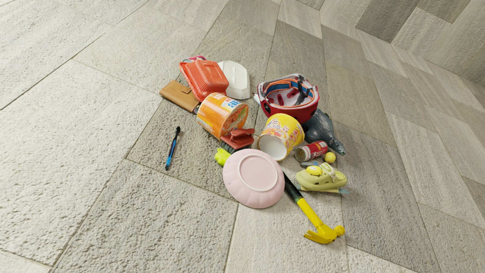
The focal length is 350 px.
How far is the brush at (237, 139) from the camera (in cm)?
110.5
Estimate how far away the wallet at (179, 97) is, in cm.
122.5
